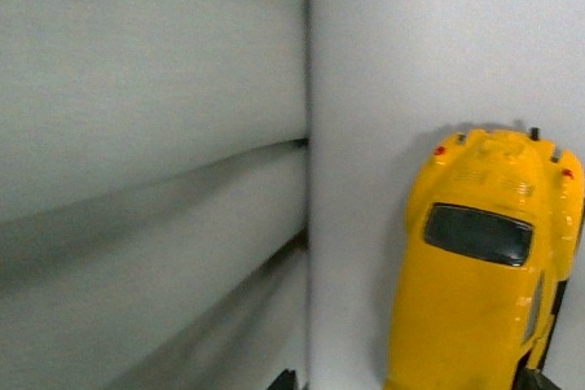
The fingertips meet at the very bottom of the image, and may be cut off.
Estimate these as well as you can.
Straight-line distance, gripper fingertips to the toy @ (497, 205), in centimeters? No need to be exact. 5 cm in a straight line.
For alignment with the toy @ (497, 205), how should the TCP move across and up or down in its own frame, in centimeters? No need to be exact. The gripper should go 2 cm right and 2 cm up.
